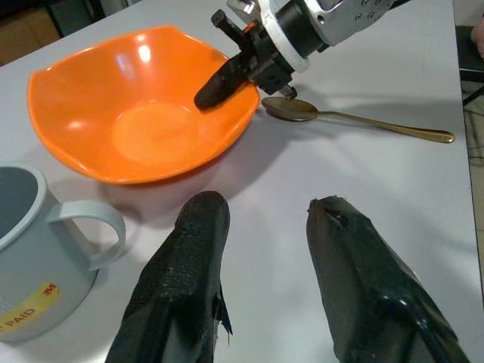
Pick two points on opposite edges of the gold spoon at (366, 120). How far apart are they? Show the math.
True size ≈ 19.6 cm
Endpoints: (263, 105), (452, 134)
Size in pixels = √((452 - 263)² + (134 - 105)²) = 191 px
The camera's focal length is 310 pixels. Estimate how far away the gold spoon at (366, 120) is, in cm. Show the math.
Distance = focal length · true size / size in pixels = 310 · 19.6 / 191 = 31.8 cm
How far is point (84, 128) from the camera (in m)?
0.306
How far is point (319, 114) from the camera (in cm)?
34.2
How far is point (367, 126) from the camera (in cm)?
32.7
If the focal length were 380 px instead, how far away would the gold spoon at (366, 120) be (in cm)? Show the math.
Distance = focal length · true size / size in pixels = 380 · 19.6 / 191 = 39.0 cm
